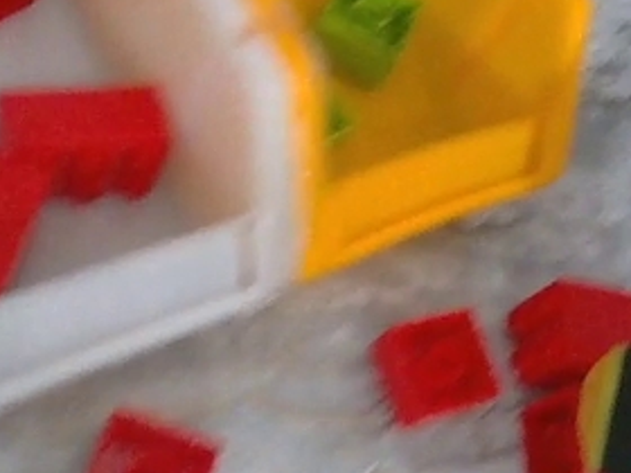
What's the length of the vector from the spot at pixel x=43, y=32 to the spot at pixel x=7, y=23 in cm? 1.1cm
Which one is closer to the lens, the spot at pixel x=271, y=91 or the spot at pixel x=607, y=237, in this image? the spot at pixel x=271, y=91
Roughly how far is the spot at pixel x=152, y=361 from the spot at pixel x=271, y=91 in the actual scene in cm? 9.3cm
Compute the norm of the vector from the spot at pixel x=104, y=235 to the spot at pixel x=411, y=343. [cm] 10.3cm
